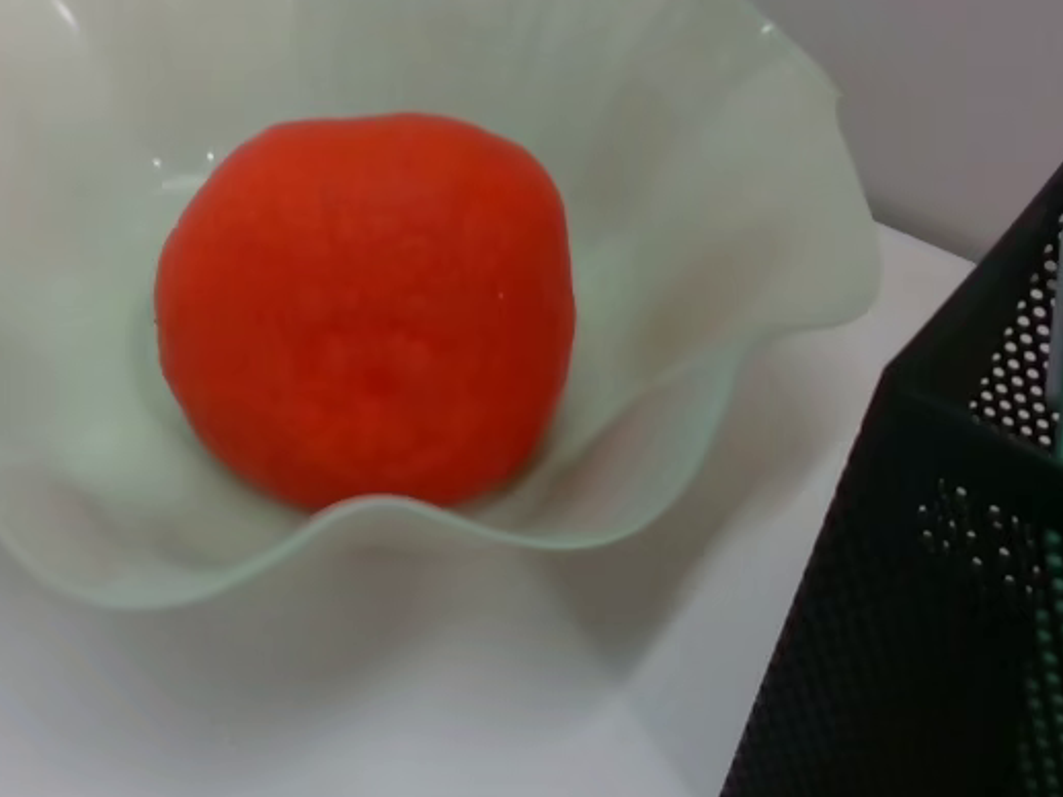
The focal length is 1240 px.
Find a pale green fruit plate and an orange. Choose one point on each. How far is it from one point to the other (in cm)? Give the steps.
Pale green fruit plate: pixel (700, 153), depth ≈ 28.3 cm
Orange: pixel (368, 305), depth ≈ 22.0 cm
Offset in the image plane ≈ 8.3 cm
Depth offset = 28.3 − 22.0 = 6.3 cm
Straight-line distance = √(offset in the image plane² + depth offset²) = √(8.3² + 6.3²) = 10.4 cm
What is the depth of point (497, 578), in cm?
24.7
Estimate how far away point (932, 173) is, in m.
0.307
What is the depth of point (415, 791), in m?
0.217
